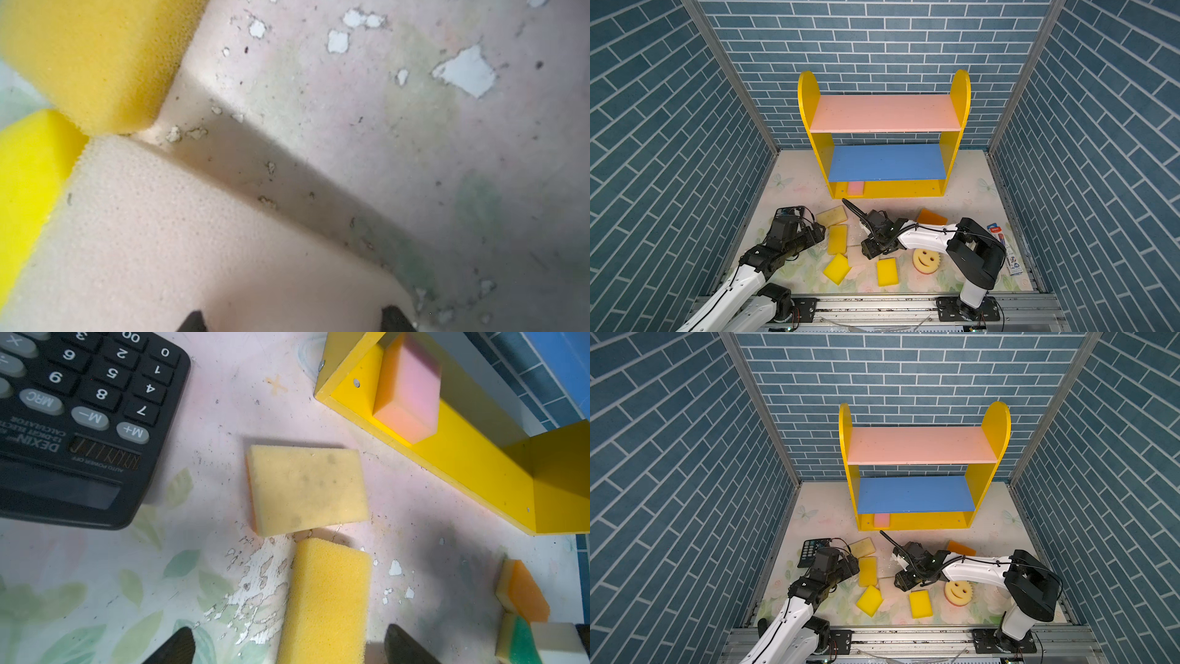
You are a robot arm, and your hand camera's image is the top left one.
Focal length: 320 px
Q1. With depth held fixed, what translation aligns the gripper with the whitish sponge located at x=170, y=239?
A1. Left by 3.6 cm and up by 1.6 cm

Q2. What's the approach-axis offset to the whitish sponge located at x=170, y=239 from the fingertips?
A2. 1.6 cm

